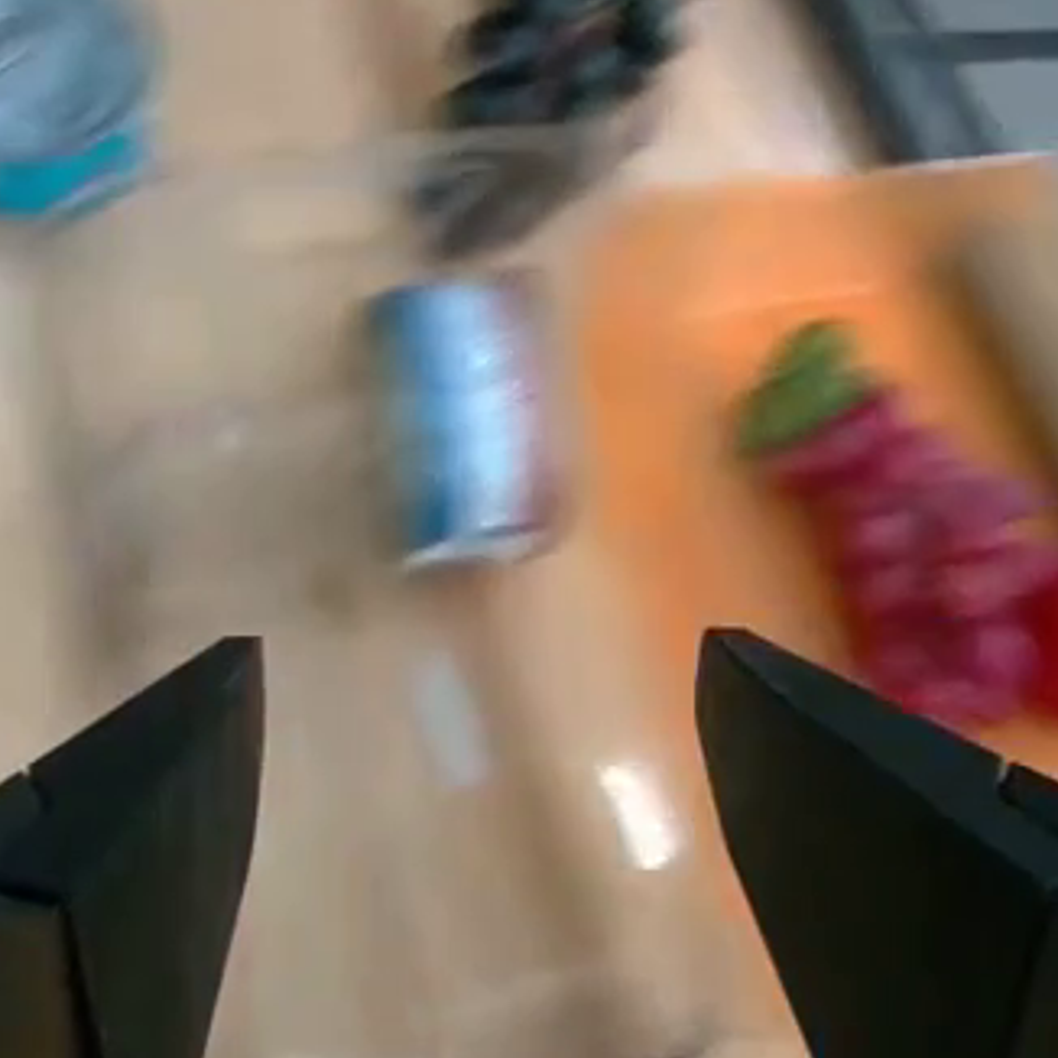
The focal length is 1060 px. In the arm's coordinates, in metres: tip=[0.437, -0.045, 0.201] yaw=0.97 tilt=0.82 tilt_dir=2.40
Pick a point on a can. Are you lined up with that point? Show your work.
Can: at (24, 66)
Going straight down, the gripper lands at: (337, 895)
Gap right in the image ≈ -0.116 m
Gap up in the image ≈ 0.254 m
Image right, in the arm's axes = (cos(yaw), sin(yaw)) = (cos(0.97), sin(0.97)) = (0.565, 0.825)
Image up, in the arm's axes = (-sin(yaw), cos(yaw)) = (-0.825, 0.565)
Move = gap right × image right + gap up × image up = -0.116 × (0.565, 0.825) + 0.254 × (-0.825, 0.565) = (-0.275, 0.048) m
New position = tip + move = (0.437, -0.045) + (-0.275, 0.048) = (0.162, 0.003) m
Length of the move = √((-0.275)² + 0.048²) = 0.279 m
Lined up (within 0.02 m)? 0.279 ≥ 0.02, so no
